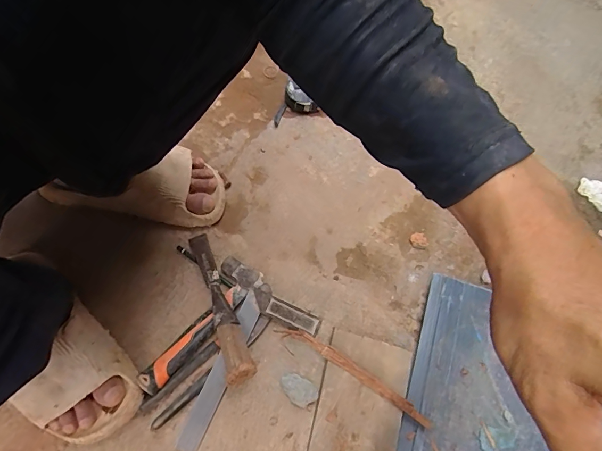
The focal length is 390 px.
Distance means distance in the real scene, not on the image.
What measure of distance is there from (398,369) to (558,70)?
2.391 feet

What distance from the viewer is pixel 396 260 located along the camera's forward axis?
2.068ft

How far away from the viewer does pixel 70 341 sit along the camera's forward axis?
482 mm

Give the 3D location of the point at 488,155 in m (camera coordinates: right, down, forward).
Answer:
(0.092, -0.034, 0.190)

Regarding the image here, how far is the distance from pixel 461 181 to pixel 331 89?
99 millimetres

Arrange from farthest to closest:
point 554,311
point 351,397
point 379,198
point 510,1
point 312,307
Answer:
1. point 510,1
2. point 379,198
3. point 312,307
4. point 351,397
5. point 554,311

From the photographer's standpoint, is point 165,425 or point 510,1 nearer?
point 165,425

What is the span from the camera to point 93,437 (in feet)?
1.565

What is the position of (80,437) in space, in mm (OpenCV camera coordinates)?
(-270, 260, 475)

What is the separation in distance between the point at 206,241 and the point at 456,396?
0.428m

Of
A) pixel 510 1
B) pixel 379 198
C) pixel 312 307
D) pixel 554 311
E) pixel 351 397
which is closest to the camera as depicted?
pixel 554 311

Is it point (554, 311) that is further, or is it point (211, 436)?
point (211, 436)

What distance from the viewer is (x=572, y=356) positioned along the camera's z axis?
6.29 inches

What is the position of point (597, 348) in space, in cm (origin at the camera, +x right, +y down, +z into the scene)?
(11.8, 4.9, 15.4)

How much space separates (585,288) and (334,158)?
1.789 feet

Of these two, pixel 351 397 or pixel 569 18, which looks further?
pixel 569 18

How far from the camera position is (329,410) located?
0.501 m

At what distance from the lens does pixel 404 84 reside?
8.17 inches

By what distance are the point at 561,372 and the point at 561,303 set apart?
28 mm

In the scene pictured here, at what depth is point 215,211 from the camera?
62.9 centimetres

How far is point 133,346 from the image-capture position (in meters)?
0.541

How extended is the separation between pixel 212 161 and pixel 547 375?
23.84 inches

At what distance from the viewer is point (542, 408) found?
0.169 metres
